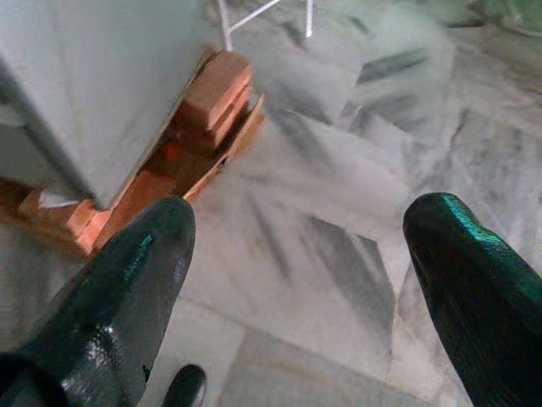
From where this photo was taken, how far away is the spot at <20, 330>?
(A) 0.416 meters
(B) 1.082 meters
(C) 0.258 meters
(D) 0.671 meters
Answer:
(D)
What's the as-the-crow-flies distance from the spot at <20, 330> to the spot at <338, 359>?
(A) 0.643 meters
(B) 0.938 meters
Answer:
(A)
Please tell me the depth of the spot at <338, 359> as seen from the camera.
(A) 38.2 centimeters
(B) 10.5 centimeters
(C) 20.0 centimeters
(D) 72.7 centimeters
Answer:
(D)
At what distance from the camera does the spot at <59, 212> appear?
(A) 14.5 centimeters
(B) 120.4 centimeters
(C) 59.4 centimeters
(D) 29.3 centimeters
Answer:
(C)
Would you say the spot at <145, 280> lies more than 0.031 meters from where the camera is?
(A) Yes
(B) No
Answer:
(A)
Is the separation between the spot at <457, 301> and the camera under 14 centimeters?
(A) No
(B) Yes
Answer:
(B)
